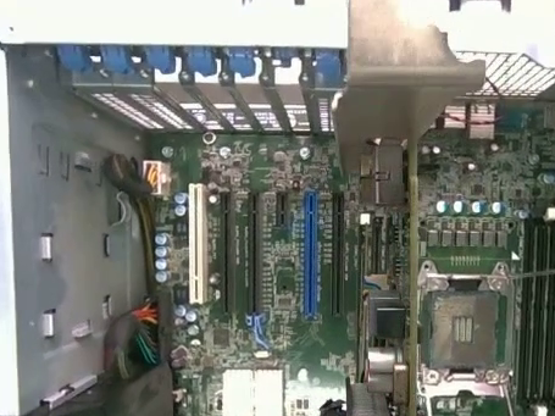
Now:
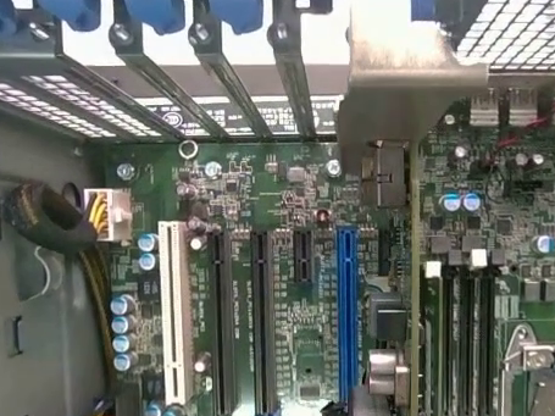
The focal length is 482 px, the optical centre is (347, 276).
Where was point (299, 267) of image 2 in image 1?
[279, 217]
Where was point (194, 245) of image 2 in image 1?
[211, 200]
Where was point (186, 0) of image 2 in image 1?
[217, 61]
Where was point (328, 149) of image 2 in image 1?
[301, 140]
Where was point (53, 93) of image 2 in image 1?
[138, 102]
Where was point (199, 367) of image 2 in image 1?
[212, 281]
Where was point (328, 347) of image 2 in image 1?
[298, 271]
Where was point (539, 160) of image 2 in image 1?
[437, 151]
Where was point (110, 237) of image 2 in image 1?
[158, 192]
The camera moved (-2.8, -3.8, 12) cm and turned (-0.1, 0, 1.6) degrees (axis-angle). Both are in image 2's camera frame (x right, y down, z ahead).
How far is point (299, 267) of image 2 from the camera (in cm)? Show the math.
Same point in image 1: (279, 217)
Lens distortion: small
With the camera's turn undone = (279, 217) rotated by (0.1, 0, -1.6) degrees = (277, 218)
Shift in y = 218 - 267 = -49 px
Pixels from centre = 218 - 276 = -58 px
Depth = (focal length * move down - pixels from centre * move ahead) / shift = (482 * (-3.8) - (-58) * 12) / (-49) = (-1831.6 - (-696)) / (-49) = -1135.6 / (-49) = 23.2 cm
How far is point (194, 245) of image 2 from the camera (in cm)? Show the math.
Same point in image 1: (211, 200)
Lens distortion: small
With the camera's turn undone = (211, 200) rotated by (0.1, 0, -1.6) degrees = (209, 203)
Shift in y = 203 - 245 = -42 px
Pixels from centre = 203 - 276 = -73 px
Depth = (focal length * move down - pixels from centre * move ahead) / shift = (482 * (-3.8) - (-73) * 12) / (-42) = (-1831.6 - (-876)) / (-42) = -955.6 / (-42) = 22.8 cm
